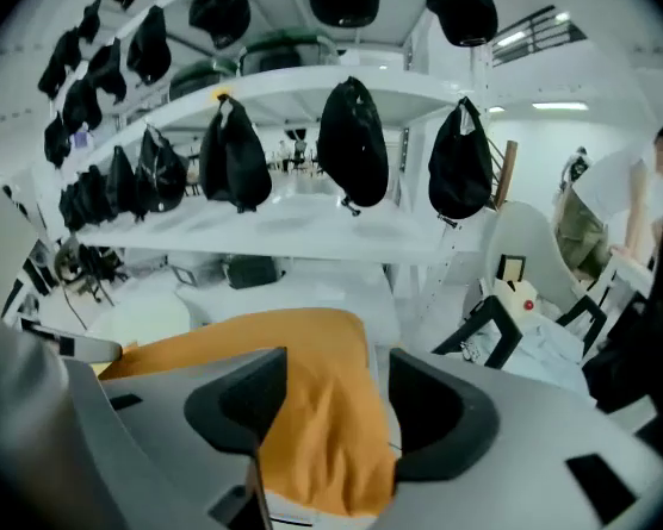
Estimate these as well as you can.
Operator: What's the camera's distance to the point at (x=366, y=116) in centimetres?
Robot: ~23.5 centimeters
Operator: Based on this photo, what's the distance between the point at (x=193, y=267) and the point at (x=372, y=216) in centimetres?
Robot: ~91.6 centimeters
Operator: Less than 40 centimeters from the camera: is that where the point at (x=296, y=278) is? Write 1 for yes and 0 for no.
Robot: 0
Operator: Report the depth value at the point at (x=324, y=211). Measure in centimetres.
Robot: ~67.7 centimeters
Operator: Taking depth into account, what's the distance between the point at (x=347, y=276) and the point at (x=324, y=211) in centimetres?
Robot: ~46.7 centimeters
Operator: Find the distance between the point at (x=398, y=268) and the camera. Measure in centimetres.
Robot: ~100.1 centimeters
Operator: Pick the nearer of the point at (x=372, y=216) and the point at (x=193, y=267).
Robot: the point at (x=372, y=216)
Operator: Depth to the point at (x=347, y=276), please. Measure in centimetres.
Robot: ~103.4 centimeters
